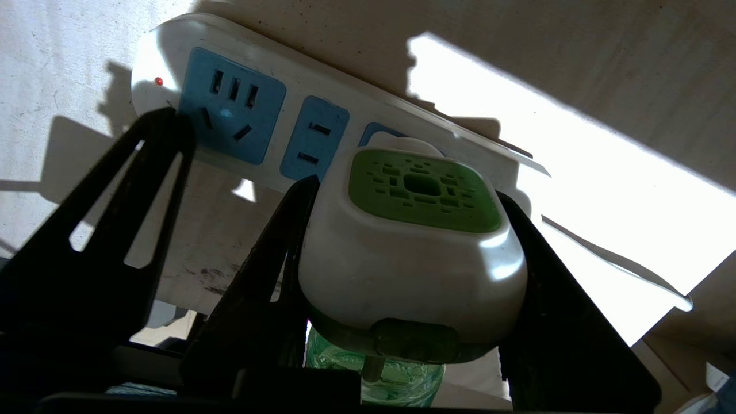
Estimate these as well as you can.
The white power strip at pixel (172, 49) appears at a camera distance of 121 mm.
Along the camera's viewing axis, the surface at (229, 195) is 180 mm out.
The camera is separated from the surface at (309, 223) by 84 mm.
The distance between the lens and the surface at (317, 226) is 80 mm.
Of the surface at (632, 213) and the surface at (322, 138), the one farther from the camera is the surface at (632, 213).
